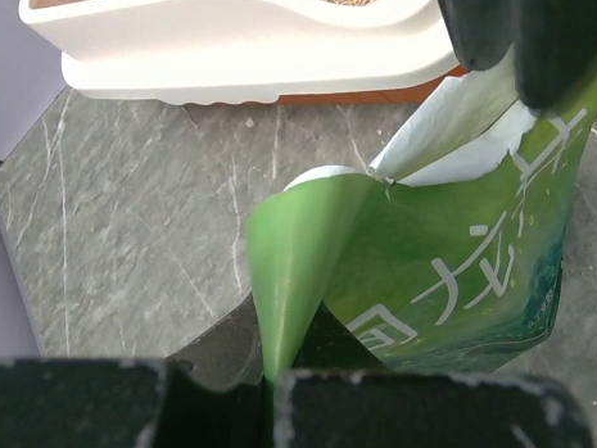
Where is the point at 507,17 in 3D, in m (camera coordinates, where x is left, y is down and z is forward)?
(-0.054, -0.053, 0.126)

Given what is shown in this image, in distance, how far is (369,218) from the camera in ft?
0.41

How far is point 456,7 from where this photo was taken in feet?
0.38

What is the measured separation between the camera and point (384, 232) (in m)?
0.13

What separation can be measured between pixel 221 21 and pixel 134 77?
0.11 metres

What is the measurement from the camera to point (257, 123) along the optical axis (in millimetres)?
476

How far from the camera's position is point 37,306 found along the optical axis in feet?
1.85

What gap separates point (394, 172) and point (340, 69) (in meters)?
0.19

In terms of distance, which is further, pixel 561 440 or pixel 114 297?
pixel 114 297

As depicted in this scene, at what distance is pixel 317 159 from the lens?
431mm

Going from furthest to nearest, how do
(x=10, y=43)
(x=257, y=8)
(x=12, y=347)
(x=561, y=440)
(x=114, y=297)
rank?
(x=10, y=43) > (x=12, y=347) > (x=114, y=297) > (x=257, y=8) > (x=561, y=440)

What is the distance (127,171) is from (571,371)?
455mm

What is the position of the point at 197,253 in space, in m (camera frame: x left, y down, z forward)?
(0.094, 0.027, 0.470)

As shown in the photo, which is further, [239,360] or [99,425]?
[239,360]

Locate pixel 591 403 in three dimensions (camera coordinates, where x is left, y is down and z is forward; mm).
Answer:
(-173, 106, 291)

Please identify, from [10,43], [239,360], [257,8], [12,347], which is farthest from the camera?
[10,43]

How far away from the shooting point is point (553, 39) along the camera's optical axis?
0.09 meters

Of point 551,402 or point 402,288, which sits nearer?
point 551,402

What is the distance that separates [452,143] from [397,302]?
0.05m

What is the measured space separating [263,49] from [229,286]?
20.8cm

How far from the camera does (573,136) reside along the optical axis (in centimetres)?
17.0

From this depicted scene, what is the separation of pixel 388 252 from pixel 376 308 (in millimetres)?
19

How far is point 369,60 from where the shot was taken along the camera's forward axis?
294 millimetres
